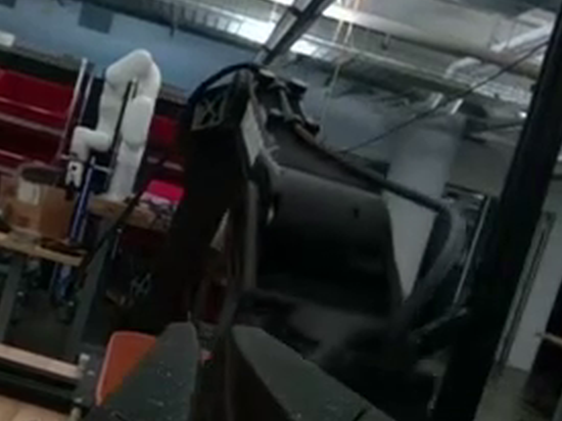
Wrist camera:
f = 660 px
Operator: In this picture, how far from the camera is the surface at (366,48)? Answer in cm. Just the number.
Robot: 487.9
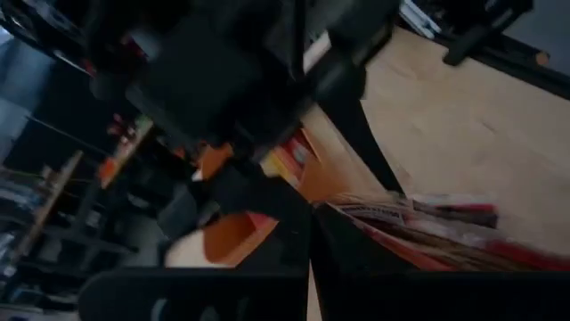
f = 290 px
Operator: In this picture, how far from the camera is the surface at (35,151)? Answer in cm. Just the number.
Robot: 329.3
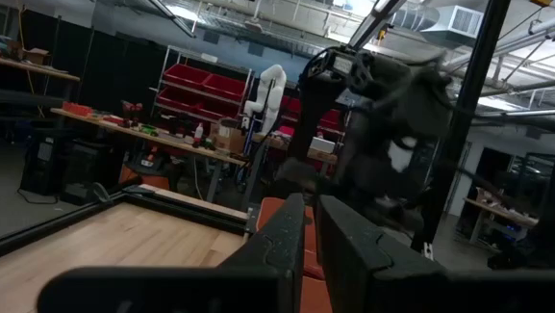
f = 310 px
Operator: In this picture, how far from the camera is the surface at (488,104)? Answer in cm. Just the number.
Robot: 431.3
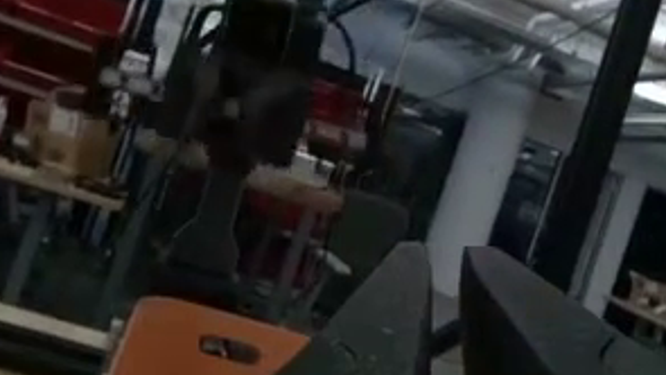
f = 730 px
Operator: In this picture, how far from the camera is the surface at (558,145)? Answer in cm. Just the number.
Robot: 504.9
